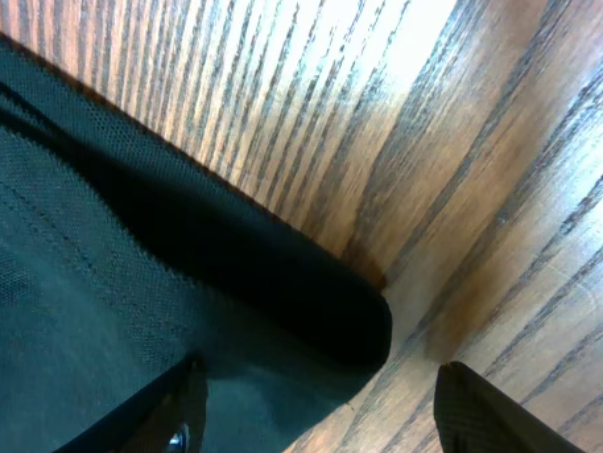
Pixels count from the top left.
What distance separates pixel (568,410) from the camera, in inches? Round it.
4 in
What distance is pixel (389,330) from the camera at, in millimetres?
98 mm
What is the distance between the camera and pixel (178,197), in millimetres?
95 mm
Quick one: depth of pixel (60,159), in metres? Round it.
0.10 m
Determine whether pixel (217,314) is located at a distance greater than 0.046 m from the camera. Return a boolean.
true
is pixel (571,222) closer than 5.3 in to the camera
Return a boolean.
true
